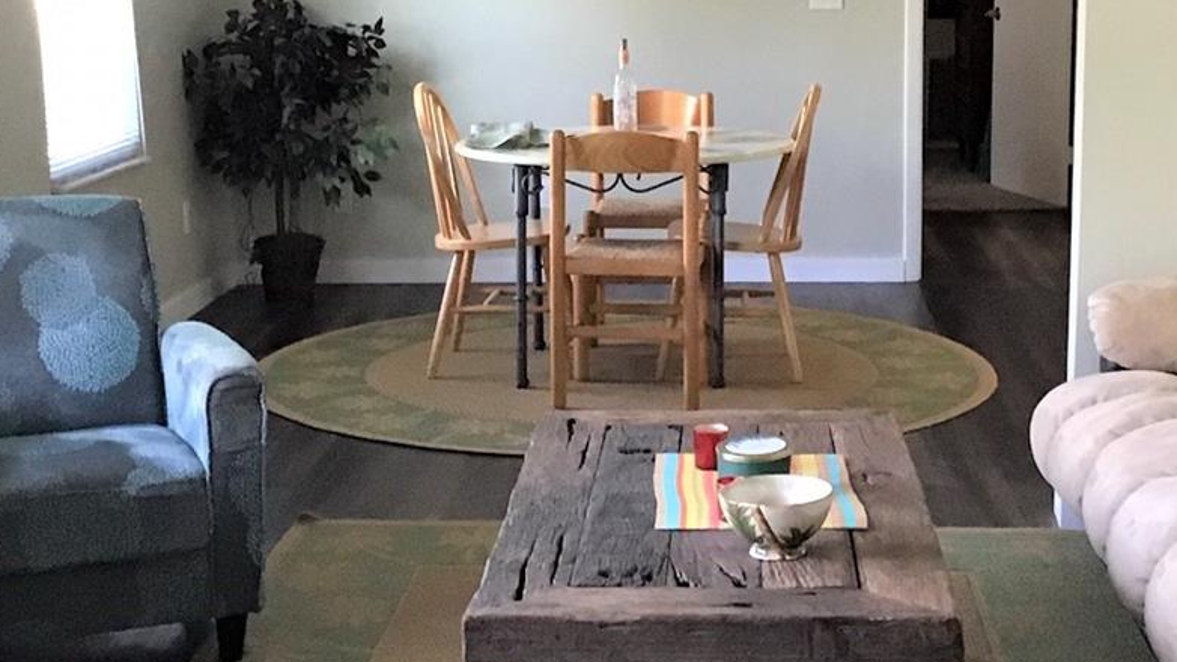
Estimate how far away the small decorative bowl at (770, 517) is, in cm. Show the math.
Edges: (722, 506), (833, 506)
True size ~ 18.1 cm
Apparent size = 833 - 722 = 111 px
Focal length ~ 2150 px
Depth = focal length * true size / apparent size = 2150 * 18.1 / 111 = 350.6 cm
